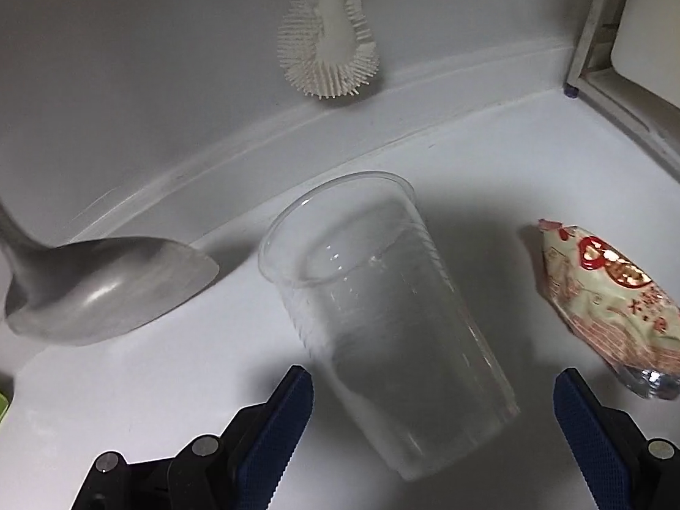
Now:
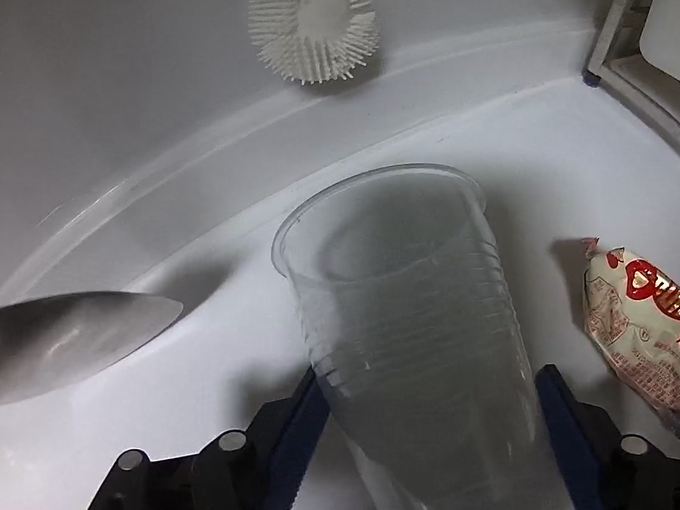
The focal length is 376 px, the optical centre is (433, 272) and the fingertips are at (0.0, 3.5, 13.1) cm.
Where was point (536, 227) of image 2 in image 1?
[510, 215]
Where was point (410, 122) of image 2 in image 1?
[407, 130]
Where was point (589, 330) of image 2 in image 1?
[549, 296]
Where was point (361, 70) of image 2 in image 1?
[365, 87]
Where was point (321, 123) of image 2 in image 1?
[332, 130]
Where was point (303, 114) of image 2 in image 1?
[318, 122]
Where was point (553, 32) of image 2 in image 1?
[534, 50]
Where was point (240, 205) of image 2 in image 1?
[266, 195]
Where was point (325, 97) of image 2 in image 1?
[337, 109]
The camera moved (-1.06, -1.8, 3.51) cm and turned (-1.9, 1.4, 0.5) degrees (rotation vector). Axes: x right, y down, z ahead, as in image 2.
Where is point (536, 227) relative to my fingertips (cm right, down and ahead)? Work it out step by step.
Same point in image 1: (510, 215)
Lens distortion: small
Corrected for the turn = (510, 215) rotated by (1.9, -1.4, -0.5) degrees = (500, 202)
Shift in x = 500 - 536 = -36 px
Pixels from centre = 500 - 433 = 67 px
Depth = (focal length * move right - pixels from centre * move ahead) / shift = (376 * (-1.06) - 67 * 3.51) / (-36) = (-398.56 - 235.17) / (-36) = -633.73 / (-36) = 17.6 cm
Right of the camera: about 5.0 cm
Down from the camera: about -2.2 cm
Offset = (right, down, depth) - fingertips = (5.0, -2.2, 17.6) - (0.0, 3.5, 13.1) = (5.0, -5.7, 4.5) cm
Between the fingers? no
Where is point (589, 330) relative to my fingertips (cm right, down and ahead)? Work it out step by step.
Same point in image 1: (549, 296)
Lens distortion: too large to triangulate
Depth: about 13.9 cm
Right of the camera: about 6.2 cm
Down from the camera: about 2.3 cm
Offset = (right, down, depth) - fingertips = (6.2, 2.3, 13.9) - (0.0, 3.5, 13.1) = (6.2, -1.2, 0.8) cm
Between the fingers? no
